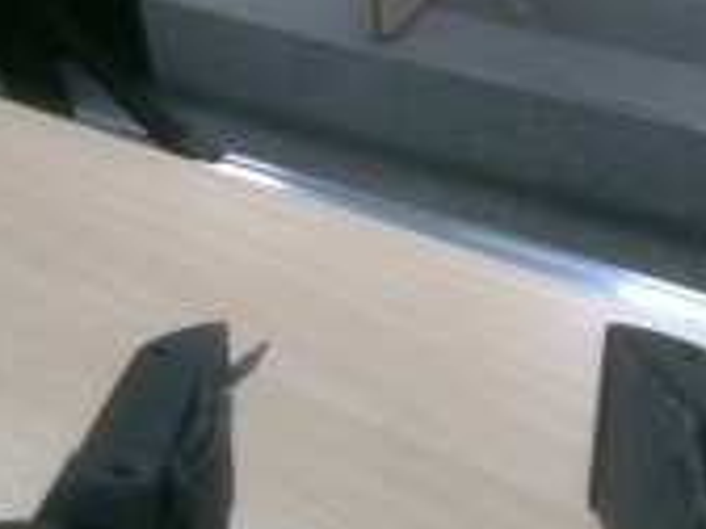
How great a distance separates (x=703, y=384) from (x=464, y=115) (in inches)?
61.66

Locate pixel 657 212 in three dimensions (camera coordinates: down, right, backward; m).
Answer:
(-0.077, 0.461, -1.407)

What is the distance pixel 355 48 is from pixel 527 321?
1423 mm

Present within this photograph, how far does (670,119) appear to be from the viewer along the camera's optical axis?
5.132 ft

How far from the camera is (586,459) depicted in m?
0.38

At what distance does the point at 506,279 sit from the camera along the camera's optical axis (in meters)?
0.46

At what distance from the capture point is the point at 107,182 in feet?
1.77

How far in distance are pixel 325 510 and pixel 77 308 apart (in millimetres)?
179

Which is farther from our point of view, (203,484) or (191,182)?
(191,182)

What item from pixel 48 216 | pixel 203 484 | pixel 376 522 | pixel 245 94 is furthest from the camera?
pixel 245 94

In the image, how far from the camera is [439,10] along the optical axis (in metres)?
1.87

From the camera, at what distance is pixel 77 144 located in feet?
1.87

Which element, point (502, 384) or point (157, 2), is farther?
point (157, 2)

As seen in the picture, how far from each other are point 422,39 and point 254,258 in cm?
139.7

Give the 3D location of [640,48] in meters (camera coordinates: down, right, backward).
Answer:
(-0.394, 0.527, -1.722)

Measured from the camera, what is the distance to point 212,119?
1688mm

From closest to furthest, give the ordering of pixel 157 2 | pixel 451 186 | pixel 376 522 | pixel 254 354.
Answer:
pixel 376 522 < pixel 254 354 < pixel 451 186 < pixel 157 2

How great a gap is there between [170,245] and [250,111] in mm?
1225

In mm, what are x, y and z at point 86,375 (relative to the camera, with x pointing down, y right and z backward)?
(54, -129, -434)

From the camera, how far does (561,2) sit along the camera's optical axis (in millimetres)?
1863

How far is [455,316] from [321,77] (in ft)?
4.43

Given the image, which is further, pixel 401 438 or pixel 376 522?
pixel 401 438

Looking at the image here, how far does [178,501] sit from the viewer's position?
73 millimetres
